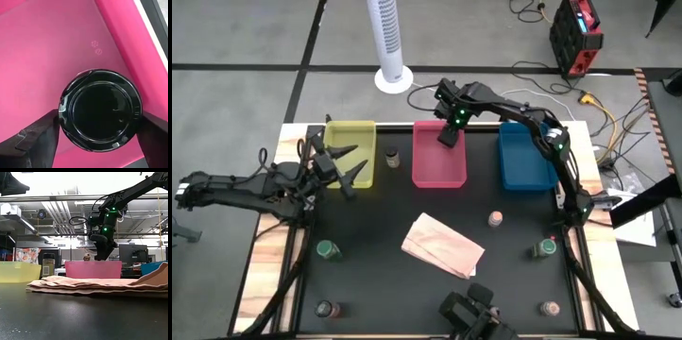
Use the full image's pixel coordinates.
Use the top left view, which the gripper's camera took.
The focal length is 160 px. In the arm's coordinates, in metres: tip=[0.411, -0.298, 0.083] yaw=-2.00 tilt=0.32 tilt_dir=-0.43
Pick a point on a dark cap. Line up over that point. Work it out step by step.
Dark cap: at (100, 110)
Where the gripper would land: (101, 117)
Offset right in the picture ≈ -0.002 m
Offset up in the picture ≈ 0.008 m
Picture right, in the arm's axes = (cos(yaw), sin(yaw)) = (cos(-2.00), sin(-2.00)) = (-0.416, -0.909)
Picture up, in the arm's axes = (-sin(yaw), cos(yaw)) = (0.909, -0.416)
Move = offset right * picture right + offset up * picture up = -0.002 * (-0.416, -0.909) + 0.008 * (0.909, -0.416) = (0.008, -0.002) m
New position = tip + move = (0.411, -0.298) + (0.008, -0.002) = (0.419, -0.300) m
Length of the move = sqrt(0.008^2 + (-0.002)^2) = 0.008 m
Lined up to begin with (within 0.02 m)? 0.008 < 0.02, so yes
